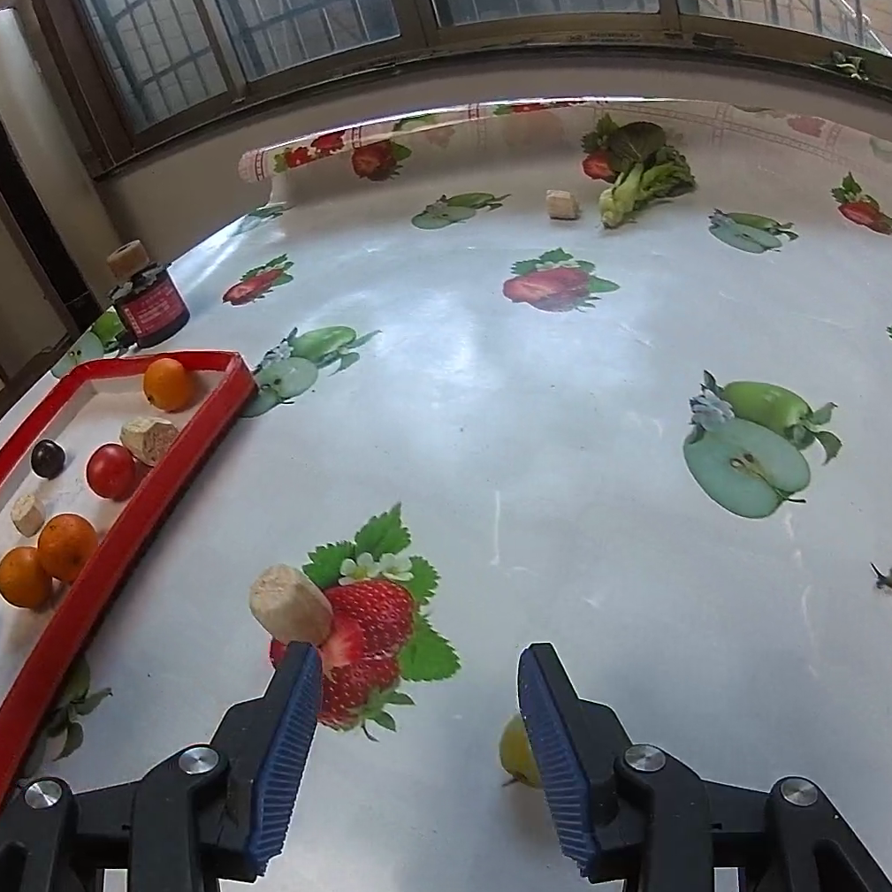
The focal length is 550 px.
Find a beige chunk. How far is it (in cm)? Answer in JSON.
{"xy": [290, 604], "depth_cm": 18.3}
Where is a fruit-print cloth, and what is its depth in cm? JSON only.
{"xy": [580, 438], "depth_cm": 23.4}
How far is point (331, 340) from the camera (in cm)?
33.8
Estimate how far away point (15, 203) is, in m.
1.236
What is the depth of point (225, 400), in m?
0.287
